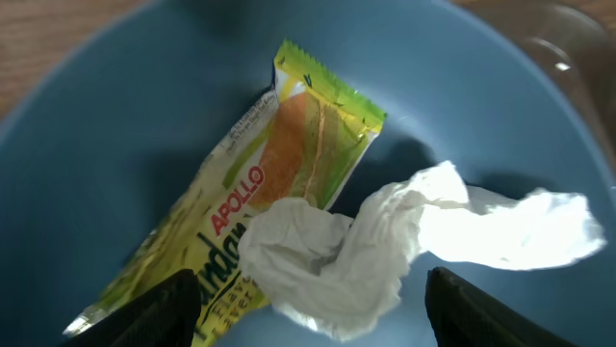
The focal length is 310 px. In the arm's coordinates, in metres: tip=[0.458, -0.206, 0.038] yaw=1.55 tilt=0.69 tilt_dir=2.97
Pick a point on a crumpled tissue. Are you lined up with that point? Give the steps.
Crumpled tissue: at (385, 241)
Spot straight below the gripper: (301, 277)
Error right in the picture ~ 0.031 m
Error up in the picture ~ 0.014 m
Picture right, in the arm's axes = (cos(yaw), sin(yaw)) = (cos(1.55), sin(1.55)) = (0.021, 1.000)
Picture up, in the arm's axes = (-sin(yaw), cos(yaw)) = (-1.000, 0.021)
Move = error right * picture right + error up * picture up = 0.031 * (0.021, 1.000) + 0.014 * (-1.000, 0.021) = (-0.013, 0.031) m
New position = tip + move = (0.458, -0.206) + (-0.013, 0.031) = (0.445, -0.175) m
Distance to move = sqrt((-0.013)**2 + 0.031**2) = 0.034 m
Lined up (within 0.02 m)? 0.034 >= 0.02, so no
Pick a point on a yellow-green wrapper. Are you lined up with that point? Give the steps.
Yellow-green wrapper: at (289, 163)
Spot straight below the gripper: (301, 277)
Error right in the picture ~ -0.005 m
Error up in the picture ~ 0.044 m
Picture right, in the arm's axes = (cos(yaw), sin(yaw)) = (cos(1.55), sin(1.55)) = (0.021, 1.000)
Picture up, in the arm's axes = (-sin(yaw), cos(yaw)) = (-1.000, 0.021)
Move = error right * picture right + error up * picture up = -0.005 * (0.021, 1.000) + 0.044 * (-1.000, 0.021) = (-0.044, -0.004) m
New position = tip + move = (0.458, -0.206) + (-0.044, -0.004) = (0.414, -0.210) m
Distance to move = sqrt((-0.044)**2 + (-0.004)**2) = 0.044 m
Lined up (within 0.02 m)? 0.044 >= 0.02, so no
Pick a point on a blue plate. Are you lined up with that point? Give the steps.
Blue plate: at (87, 135)
Spot straight below the gripper: (301, 277)
Error right in the picture ~ -0.072 m
Error up in the picture ~ 0.046 m
Picture right, in the arm's axes = (cos(yaw), sin(yaw)) = (cos(1.55), sin(1.55)) = (0.021, 1.000)
Picture up, in the arm's axes = (-sin(yaw), cos(yaw)) = (-1.000, 0.021)
Move = error right * picture right + error up * picture up = -0.072 * (0.021, 1.000) + 0.046 * (-1.000, 0.021) = (-0.048, -0.071) m
New position = tip + move = (0.458, -0.206) + (-0.048, -0.071) = (0.410, -0.277) m
Distance to move = sqrt((-0.048)**2 + (-0.071)**2) = 0.086 m
Lined up (within 0.02 m)? 0.086 >= 0.02, so no
